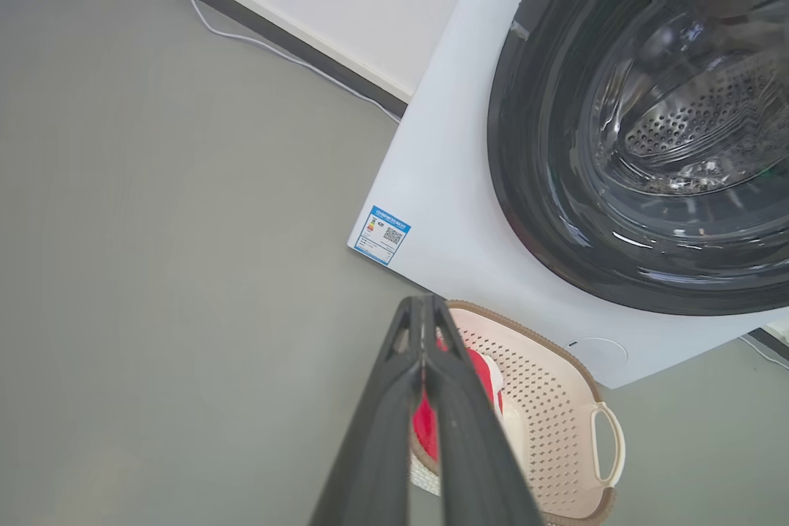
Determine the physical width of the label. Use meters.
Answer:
It's about 0.067 m across.
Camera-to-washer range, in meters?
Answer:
It's about 0.443 m away.
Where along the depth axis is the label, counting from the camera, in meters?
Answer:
The label sits about 0.587 m away.
